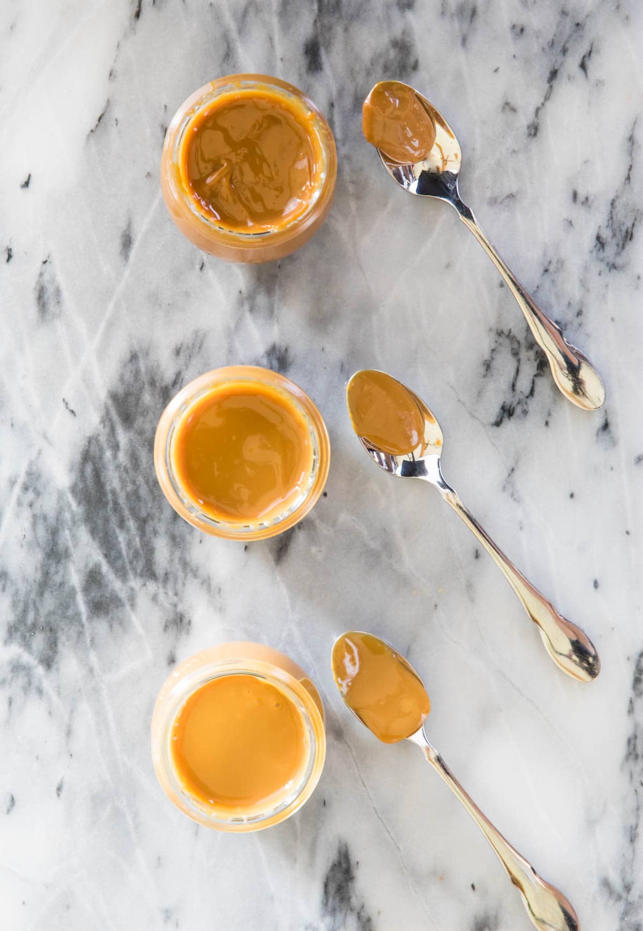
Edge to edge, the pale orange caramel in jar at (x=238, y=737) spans 2.6 in.
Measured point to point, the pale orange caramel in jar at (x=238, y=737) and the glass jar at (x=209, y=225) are 7.6 in apart.
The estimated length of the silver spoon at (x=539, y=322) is 5.9 in.
